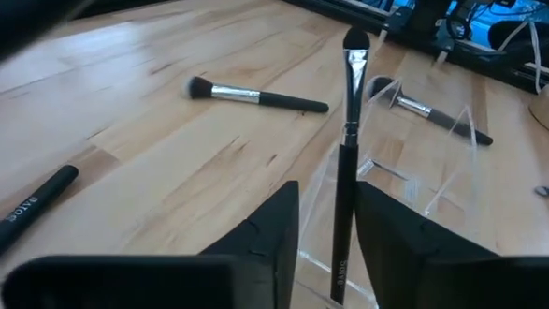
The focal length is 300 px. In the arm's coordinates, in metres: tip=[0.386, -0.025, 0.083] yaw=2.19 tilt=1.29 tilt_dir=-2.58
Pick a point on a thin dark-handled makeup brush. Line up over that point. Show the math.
Thin dark-handled makeup brush: at (346, 150)
Where the gripper would land: (329, 196)
Offset right in the picture ≈ 0.002 m
Offset up in the picture ≈ 0.002 m
Picture right, in the arm's axes = (cos(yaw), sin(yaw)) = (cos(2.19), sin(2.19)) = (-0.580, 0.814)
Picture up, in the arm's axes = (-sin(yaw), cos(yaw)) = (-0.814, -0.580)
Move = offset right × picture right + offset up × picture up = 0.002 × (-0.580, 0.814) + 0.002 × (-0.814, -0.580) = (-0.003, 0.000) m
New position = tip + move = (0.386, -0.025) + (-0.003, 0.000) = (0.383, -0.025) m
Distance to move = √((-0.003)² + 0.000²) = 0.003 m
Already lined up (within 0.02 m)? 0.003 < 0.02, so yes
